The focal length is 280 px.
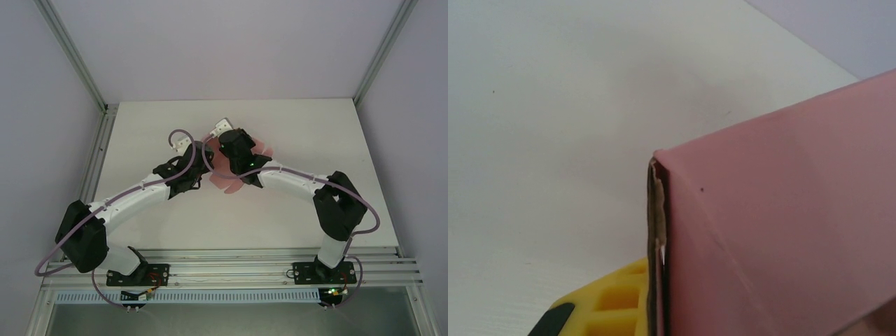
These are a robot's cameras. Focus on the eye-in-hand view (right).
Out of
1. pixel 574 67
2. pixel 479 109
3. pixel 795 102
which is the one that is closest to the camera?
pixel 479 109

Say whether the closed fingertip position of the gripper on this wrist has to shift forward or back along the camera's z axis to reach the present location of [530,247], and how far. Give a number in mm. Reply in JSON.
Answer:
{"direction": "forward", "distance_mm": 124}

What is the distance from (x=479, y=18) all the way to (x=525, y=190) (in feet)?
0.560

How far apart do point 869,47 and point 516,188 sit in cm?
57.4

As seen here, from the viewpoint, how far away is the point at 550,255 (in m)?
0.221

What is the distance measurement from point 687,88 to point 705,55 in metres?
0.067

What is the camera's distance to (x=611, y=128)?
27.8 cm

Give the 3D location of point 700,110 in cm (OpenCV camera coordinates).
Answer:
(3.8, -7.0, 33.5)

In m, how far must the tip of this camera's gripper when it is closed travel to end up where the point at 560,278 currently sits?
0.164

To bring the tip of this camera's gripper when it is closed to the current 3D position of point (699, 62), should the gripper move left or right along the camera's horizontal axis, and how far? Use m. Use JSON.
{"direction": "right", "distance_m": 0.038}

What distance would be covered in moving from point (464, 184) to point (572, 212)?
8.4 cm

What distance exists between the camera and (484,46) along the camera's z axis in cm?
24.9

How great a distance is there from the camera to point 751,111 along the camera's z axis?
373mm

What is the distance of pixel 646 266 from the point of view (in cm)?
8.3

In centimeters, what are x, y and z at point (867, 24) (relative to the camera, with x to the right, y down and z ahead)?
(31.8, -23.0, 43.5)

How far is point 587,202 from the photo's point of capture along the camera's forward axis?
24.6 centimetres

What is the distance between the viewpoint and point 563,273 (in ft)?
0.727

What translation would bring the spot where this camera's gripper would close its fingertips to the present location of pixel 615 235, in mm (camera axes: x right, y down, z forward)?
(-50, 26, 155)

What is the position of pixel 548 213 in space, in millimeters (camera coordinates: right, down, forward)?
(-101, 38, 230)

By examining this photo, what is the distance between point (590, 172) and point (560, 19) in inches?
6.78

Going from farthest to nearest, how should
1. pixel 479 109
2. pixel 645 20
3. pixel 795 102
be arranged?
pixel 795 102, pixel 645 20, pixel 479 109

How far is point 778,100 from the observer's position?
0.404m

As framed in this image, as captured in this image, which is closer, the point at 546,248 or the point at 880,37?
the point at 546,248

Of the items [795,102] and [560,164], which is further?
[795,102]

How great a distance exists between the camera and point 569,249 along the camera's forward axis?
22.9 centimetres

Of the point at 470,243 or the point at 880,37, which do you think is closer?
the point at 470,243

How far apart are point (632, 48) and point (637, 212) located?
191mm
